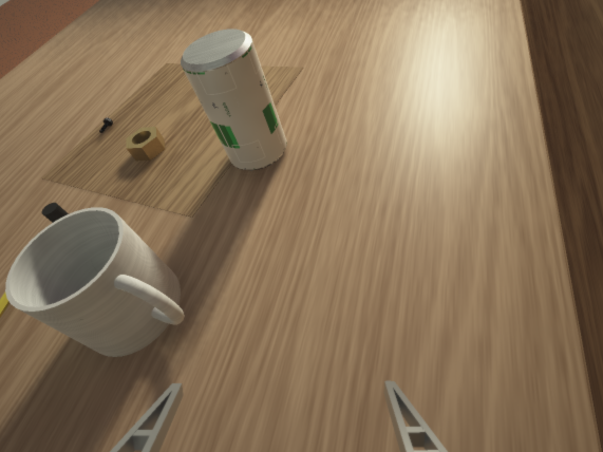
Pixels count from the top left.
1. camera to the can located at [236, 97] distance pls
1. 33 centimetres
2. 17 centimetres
1
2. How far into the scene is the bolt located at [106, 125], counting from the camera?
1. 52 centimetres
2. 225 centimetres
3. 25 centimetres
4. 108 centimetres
1
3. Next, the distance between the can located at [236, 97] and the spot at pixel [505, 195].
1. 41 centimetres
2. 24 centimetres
2
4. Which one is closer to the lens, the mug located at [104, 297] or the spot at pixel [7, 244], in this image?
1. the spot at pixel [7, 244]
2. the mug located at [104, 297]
2
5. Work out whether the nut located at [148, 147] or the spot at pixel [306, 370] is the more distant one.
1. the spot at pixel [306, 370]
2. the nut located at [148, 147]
2
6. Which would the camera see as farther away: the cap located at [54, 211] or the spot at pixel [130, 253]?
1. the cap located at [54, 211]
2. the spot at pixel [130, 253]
1
